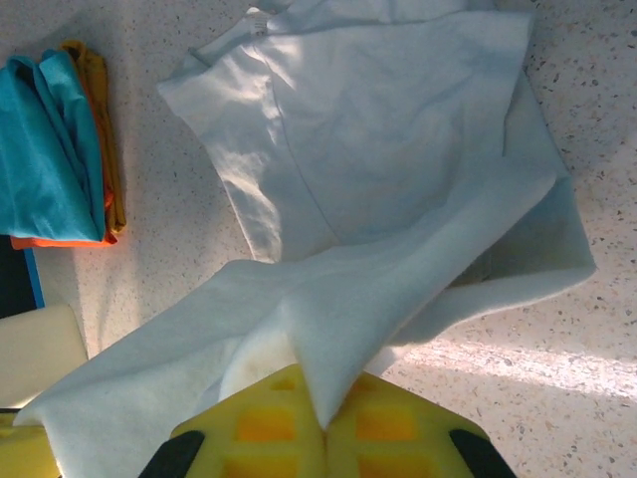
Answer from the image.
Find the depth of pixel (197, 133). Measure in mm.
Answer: 357
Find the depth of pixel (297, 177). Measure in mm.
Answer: 307
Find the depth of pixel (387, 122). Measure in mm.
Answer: 258
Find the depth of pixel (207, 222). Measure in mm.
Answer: 376
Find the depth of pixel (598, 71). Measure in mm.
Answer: 192
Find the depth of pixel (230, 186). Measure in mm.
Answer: 350
